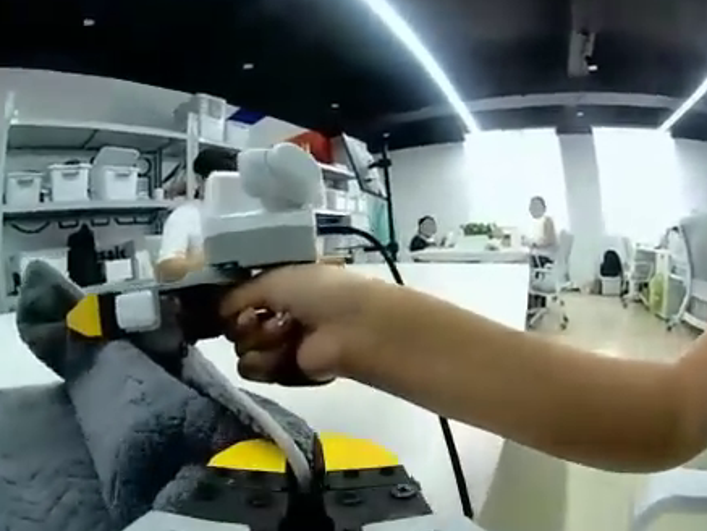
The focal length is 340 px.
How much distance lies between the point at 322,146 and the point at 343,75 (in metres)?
1.468

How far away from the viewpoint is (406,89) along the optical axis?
4.120 metres

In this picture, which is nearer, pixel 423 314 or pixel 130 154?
pixel 423 314

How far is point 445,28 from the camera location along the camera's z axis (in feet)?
9.274

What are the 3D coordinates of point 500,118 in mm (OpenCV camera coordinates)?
(2518, -2417, 4993)

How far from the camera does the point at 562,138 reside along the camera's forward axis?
4607 mm

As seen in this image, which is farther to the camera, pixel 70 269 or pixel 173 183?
pixel 173 183

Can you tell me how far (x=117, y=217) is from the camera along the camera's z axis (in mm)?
2439

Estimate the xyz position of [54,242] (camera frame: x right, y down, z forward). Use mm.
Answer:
(-2270, -221, 1895)

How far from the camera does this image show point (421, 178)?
223.50 inches

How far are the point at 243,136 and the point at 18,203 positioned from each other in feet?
7.052

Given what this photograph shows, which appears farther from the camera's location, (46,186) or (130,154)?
(130,154)

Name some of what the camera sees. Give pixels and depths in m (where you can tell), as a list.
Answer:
- shelf (89, 208): 1.752 m
- grey towel (36, 510)

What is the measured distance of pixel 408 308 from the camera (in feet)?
0.551

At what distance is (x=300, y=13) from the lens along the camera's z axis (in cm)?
234.9

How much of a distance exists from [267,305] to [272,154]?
88 millimetres

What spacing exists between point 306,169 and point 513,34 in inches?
159.37

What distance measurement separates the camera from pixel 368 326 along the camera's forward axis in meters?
0.168
